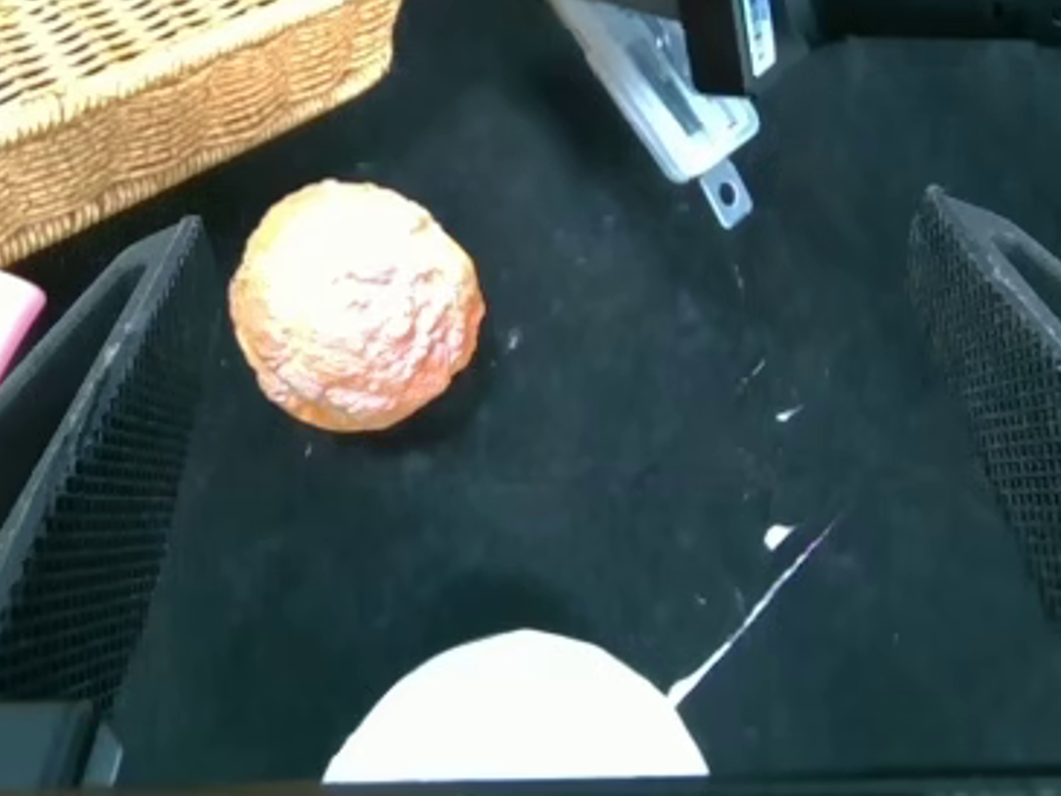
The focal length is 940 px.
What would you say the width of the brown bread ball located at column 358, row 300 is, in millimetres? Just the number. 72
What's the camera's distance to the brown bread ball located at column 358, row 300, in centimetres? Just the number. 25.7
